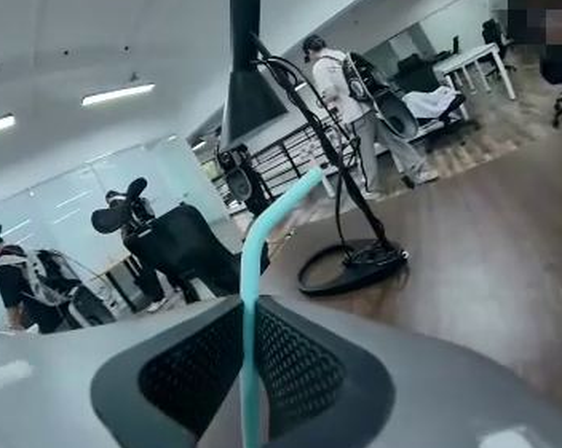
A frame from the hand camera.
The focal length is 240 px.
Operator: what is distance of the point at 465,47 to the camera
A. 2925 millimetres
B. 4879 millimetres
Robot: A. 2925 millimetres
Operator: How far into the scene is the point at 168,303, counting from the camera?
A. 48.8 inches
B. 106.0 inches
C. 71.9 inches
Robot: B. 106.0 inches
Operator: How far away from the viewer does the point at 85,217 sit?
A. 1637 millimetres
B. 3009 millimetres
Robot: B. 3009 millimetres
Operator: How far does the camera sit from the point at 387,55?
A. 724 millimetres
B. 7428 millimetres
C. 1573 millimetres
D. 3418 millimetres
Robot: D. 3418 millimetres
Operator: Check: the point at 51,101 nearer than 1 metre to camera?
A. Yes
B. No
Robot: B. No
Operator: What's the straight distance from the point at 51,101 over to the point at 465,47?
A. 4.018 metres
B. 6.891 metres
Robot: B. 6.891 metres
